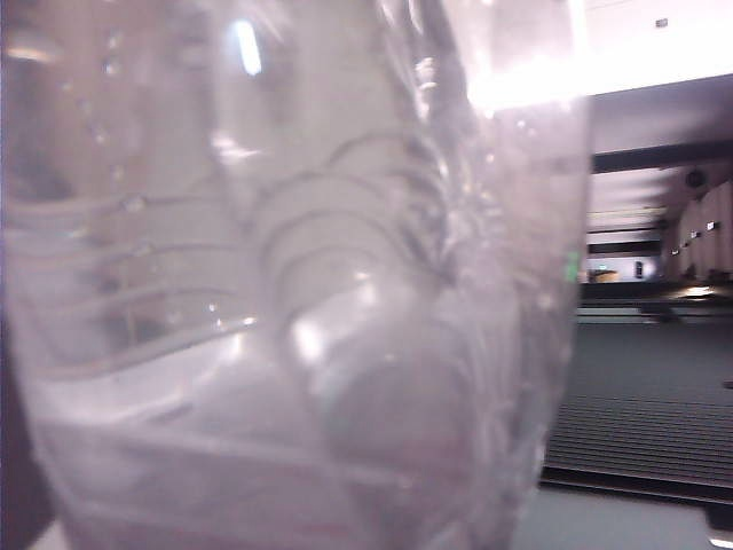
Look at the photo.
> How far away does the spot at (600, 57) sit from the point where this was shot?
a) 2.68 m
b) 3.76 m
b) 3.76 m
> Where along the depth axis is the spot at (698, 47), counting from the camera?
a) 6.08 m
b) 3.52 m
b) 3.52 m
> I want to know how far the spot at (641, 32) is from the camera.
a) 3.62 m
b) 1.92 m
a) 3.62 m
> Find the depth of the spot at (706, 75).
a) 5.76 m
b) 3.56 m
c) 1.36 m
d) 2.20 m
b) 3.56 m
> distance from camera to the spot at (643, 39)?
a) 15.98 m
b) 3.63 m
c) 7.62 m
b) 3.63 m
